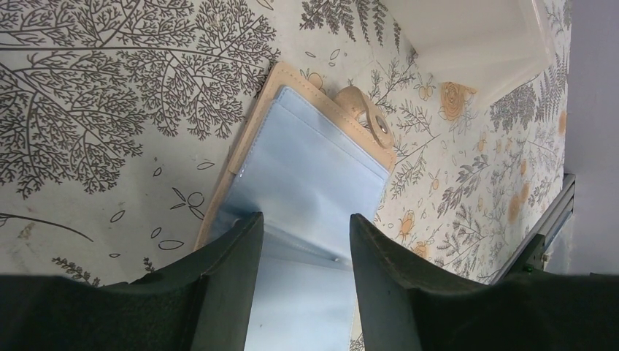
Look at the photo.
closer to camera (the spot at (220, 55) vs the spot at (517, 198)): The spot at (220, 55).
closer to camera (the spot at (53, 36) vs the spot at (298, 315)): The spot at (53, 36).
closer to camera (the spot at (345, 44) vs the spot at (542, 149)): The spot at (345, 44).
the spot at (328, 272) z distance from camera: 178 millimeters.
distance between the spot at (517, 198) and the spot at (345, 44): 350 millimeters.
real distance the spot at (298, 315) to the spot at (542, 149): 456 millimeters.
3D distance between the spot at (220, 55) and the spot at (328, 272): 124 millimeters.
